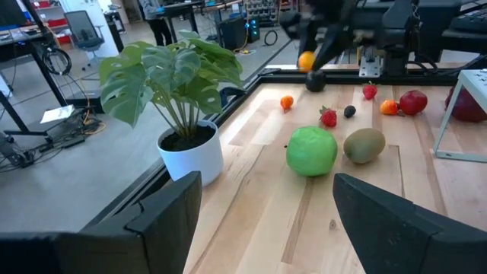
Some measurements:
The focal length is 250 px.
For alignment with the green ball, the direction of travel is right.
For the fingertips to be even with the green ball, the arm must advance 232 mm.
